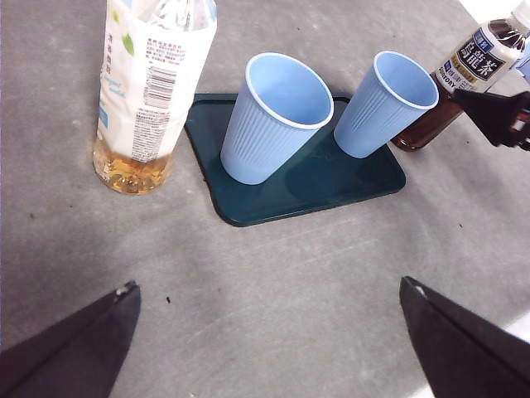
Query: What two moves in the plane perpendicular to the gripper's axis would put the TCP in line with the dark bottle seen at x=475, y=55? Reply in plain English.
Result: Aligning the claw with the dark bottle seen at x=475, y=55 in the tool frame takes 8.6 inches to the right and 2.9 inches up.
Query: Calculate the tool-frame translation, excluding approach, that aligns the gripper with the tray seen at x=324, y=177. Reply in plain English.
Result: In the tool frame, pointing the fingers straight at the tray seen at x=324, y=177 calls for a shift of 2.4 inches to the right and 2.3 inches down.
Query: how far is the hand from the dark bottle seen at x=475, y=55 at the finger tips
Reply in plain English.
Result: Distance from the fingertips to the dark bottle seen at x=475, y=55: 15.9 inches.
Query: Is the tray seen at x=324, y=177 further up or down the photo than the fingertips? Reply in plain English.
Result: The tray seen at x=324, y=177 is further up in the photo.
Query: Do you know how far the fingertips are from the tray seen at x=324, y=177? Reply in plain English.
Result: Right now, the tray seen at x=324, y=177 is 12.8 inches from the gripper tips.
